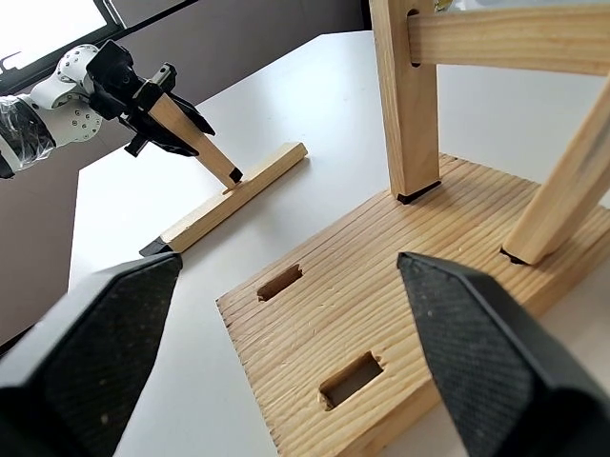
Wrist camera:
depth of point <313, 134>: 41.6 centimeters.
which nearer point <79, 64> or point <396, 349>: Point <396, 349>.
point <396, 349> ↔ point <368, 389> distance: 2.6 centimeters.
deeper of point <322, 326> and point <21, 72>: Point <21, 72>.
